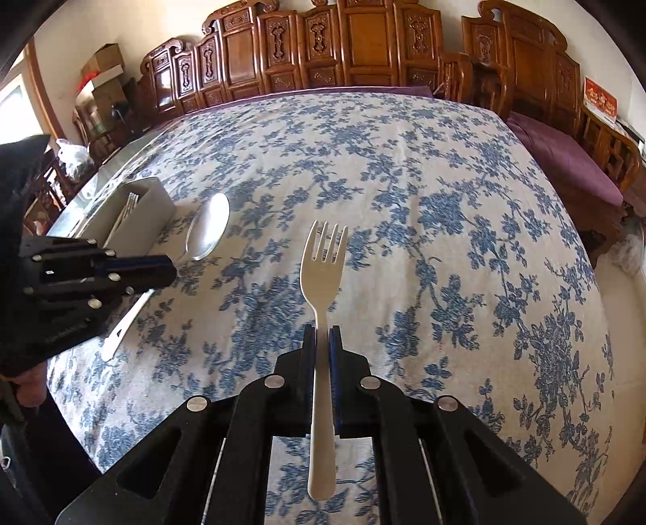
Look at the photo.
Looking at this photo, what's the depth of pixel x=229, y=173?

~31.7 cm.

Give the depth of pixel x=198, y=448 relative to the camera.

~4.9 cm.

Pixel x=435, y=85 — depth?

~81.8 cm.

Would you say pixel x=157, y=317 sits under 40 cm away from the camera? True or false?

True.

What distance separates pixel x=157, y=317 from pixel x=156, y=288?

~6.8 cm.

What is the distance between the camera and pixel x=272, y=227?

~23.5 cm.

